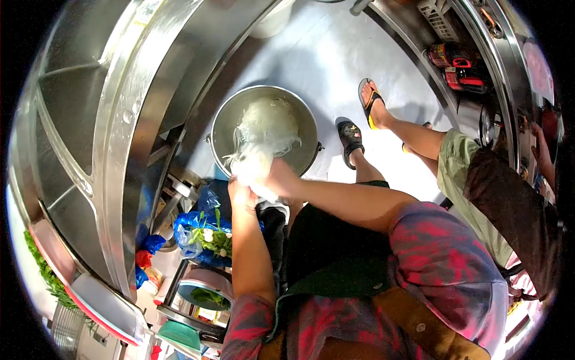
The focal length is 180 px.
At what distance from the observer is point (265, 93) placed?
0.702m

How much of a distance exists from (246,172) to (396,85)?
0.875 metres

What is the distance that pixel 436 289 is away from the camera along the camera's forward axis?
10.9 cm

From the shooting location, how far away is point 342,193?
1.090 feet

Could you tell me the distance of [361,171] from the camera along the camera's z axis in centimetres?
75.5

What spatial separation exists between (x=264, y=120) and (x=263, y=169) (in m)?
0.443

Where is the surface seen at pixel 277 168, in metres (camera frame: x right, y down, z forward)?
(-0.025, -0.029, 0.362)

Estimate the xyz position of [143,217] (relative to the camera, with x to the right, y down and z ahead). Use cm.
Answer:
(-49.1, 11.6, 46.8)

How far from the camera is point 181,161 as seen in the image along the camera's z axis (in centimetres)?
88.1

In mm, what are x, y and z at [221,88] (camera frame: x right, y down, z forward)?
(-352, -483, 809)

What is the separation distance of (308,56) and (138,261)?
108.7 centimetres

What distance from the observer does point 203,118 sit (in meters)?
0.871

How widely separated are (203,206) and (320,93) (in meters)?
0.707

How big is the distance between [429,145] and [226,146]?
0.752 m

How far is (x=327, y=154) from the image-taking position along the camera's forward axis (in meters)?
0.924

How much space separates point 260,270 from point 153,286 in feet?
6.395

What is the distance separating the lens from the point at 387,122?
711mm

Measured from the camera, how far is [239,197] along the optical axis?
395 millimetres
